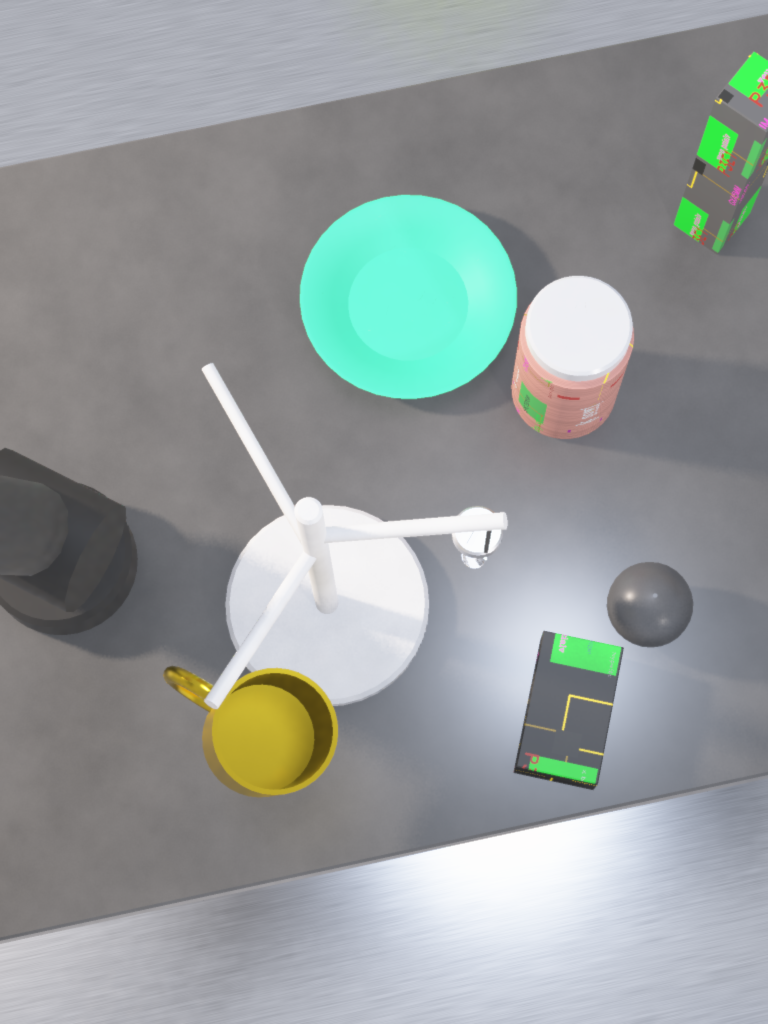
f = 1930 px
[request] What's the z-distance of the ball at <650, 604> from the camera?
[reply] 1.25 m
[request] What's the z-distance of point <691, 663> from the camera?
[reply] 1.29 m
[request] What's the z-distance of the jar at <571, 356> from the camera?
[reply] 1.21 m
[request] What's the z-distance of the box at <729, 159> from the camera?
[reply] 1.24 m
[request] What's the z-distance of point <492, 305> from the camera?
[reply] 1.35 m
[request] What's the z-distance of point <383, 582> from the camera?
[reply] 1.30 m
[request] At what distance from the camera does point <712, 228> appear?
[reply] 1.34 m
